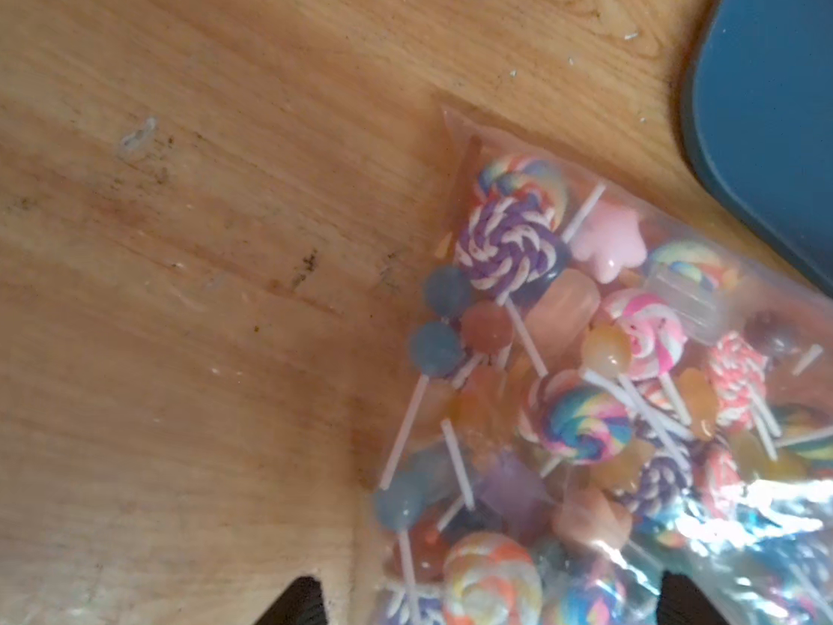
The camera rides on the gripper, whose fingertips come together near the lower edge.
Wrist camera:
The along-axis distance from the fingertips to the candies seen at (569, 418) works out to 5 centimetres.
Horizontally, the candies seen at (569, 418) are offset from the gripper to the right.
